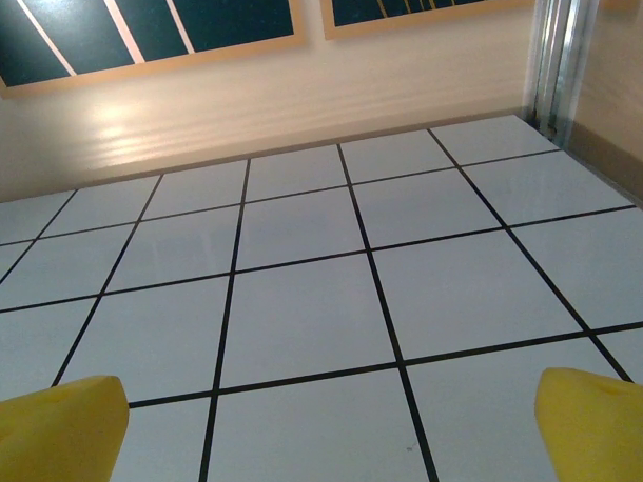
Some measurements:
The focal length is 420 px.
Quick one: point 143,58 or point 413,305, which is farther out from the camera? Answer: Point 143,58
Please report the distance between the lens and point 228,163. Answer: About 18.2 in
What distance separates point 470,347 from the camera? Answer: About 8.8 in
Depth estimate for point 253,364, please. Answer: About 9.2 in
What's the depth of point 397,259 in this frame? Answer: About 11.5 in
